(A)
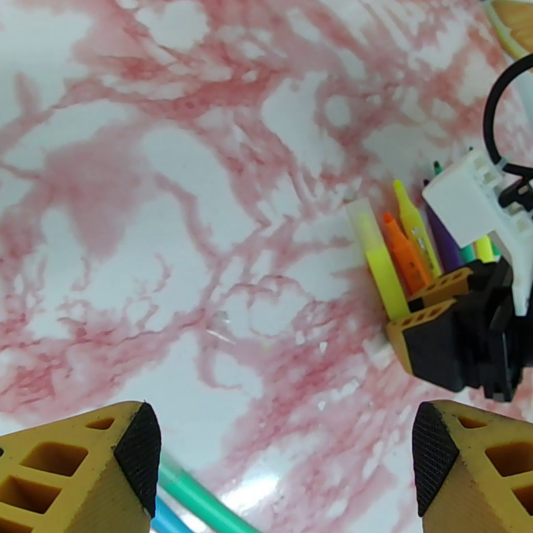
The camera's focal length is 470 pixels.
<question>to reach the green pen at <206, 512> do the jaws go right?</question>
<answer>nope</answer>
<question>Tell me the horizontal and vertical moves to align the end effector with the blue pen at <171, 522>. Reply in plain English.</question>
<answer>4.6 cm left and 12.8 cm down should do it.</answer>
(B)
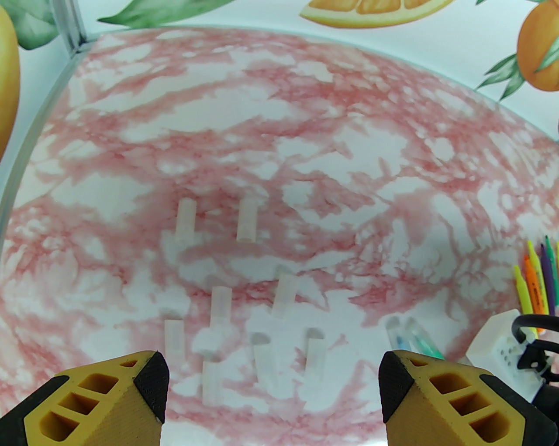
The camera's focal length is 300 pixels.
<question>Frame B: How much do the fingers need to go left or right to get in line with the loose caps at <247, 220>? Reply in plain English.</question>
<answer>I'd say 0.8 cm left.</answer>
